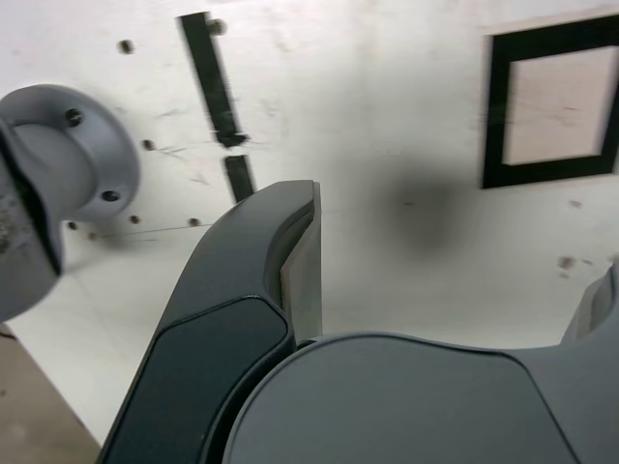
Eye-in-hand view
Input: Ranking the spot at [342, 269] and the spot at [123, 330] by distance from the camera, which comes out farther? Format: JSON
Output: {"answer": "spot at [123, 330]"}
